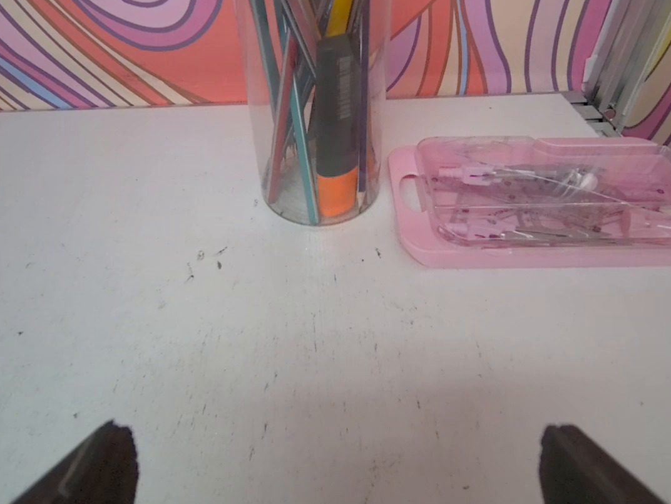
In this image, is the pink tray located at 565,199 less than 100 mm from the tips of the fingers?
no

